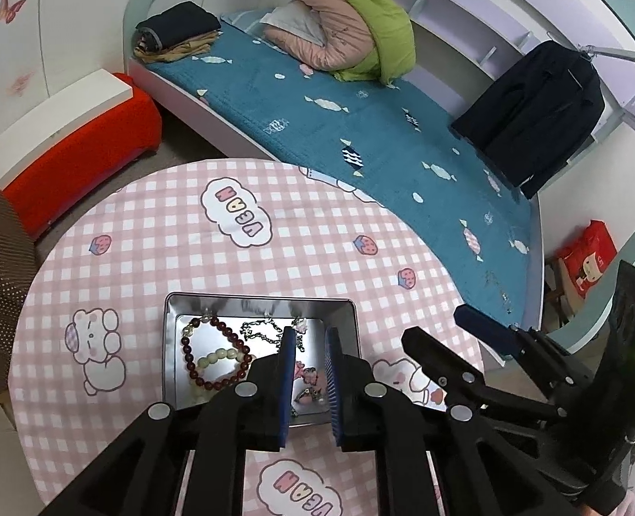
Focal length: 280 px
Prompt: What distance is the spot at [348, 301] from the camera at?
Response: Relative to the camera, the spot at [348, 301] sits at a depth of 220 mm.

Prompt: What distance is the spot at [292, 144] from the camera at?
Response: Relative to the camera, the spot at [292, 144] sits at a depth of 770 mm.

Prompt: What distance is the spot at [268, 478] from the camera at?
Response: Relative to the camera, the spot at [268, 478] sits at a depth of 190 mm.

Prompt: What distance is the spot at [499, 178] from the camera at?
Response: Relative to the camera, the spot at [499, 178] sits at a depth of 1237 mm.

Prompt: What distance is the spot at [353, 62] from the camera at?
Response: Relative to the camera, the spot at [353, 62] sits at a depth of 998 mm.

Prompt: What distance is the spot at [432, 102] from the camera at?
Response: Relative to the camera, the spot at [432, 102] sits at a depth of 1359 mm.

